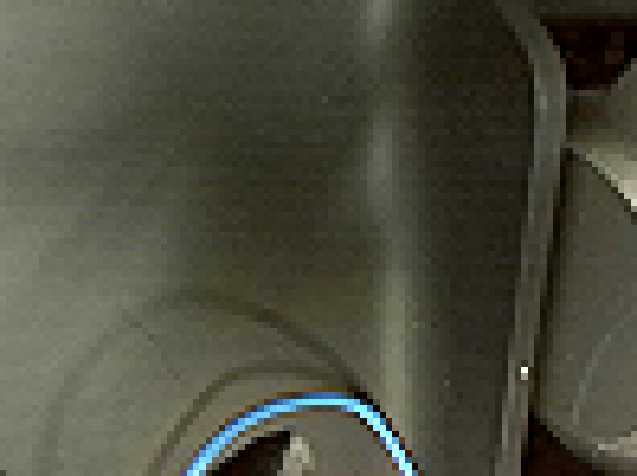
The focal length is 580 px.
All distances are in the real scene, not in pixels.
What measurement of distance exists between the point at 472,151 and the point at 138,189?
0.321 feet

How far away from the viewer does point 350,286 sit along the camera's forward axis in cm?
19.6

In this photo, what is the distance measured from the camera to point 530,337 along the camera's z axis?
18.4 cm

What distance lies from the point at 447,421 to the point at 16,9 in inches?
7.33

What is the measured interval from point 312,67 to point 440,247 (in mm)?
70

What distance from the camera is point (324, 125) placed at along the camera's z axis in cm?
17.8

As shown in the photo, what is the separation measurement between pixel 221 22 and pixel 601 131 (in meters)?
0.111

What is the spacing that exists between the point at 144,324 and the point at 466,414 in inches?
4.59

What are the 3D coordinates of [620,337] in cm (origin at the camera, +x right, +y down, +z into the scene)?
(8.7, 2.9, 15.9)

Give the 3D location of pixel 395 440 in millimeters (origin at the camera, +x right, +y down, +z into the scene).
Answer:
(30, 78, 219)

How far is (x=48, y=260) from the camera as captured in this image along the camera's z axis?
16.6cm

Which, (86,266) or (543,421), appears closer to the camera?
(86,266)

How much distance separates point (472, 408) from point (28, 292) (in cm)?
14.8

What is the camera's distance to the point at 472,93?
0.164 m

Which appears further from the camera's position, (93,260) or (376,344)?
(376,344)

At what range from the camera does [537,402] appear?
202 millimetres

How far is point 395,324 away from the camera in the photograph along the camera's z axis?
0.203 meters

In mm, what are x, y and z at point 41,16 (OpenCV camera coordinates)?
(-68, -55, 150)

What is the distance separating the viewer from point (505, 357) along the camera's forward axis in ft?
0.617

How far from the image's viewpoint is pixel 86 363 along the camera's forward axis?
0.178 m
